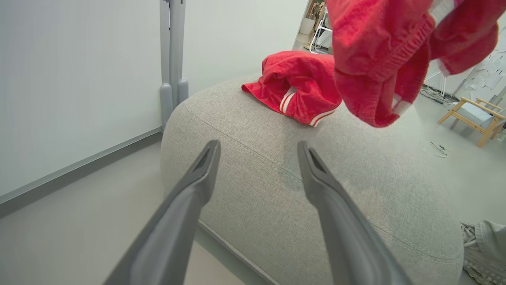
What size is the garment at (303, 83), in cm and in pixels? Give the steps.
Physical span ≈ 16.2 cm
Endpoints: (265, 58), (337, 106)
Span in the image = √((337 - 265)² + (106 - 58)²) = 87 px
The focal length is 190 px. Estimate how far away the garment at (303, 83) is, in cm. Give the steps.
Depth = focal length × physical span / span in the image = 190 × 16.2 / 87 = 35.4 cm
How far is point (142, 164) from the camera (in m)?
0.612
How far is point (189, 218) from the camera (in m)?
0.069
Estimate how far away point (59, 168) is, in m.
0.445
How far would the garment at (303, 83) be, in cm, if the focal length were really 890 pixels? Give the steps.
Depth = focal length × physical span / span in the image = 890 × 16.2 / 87 = 165.7 cm
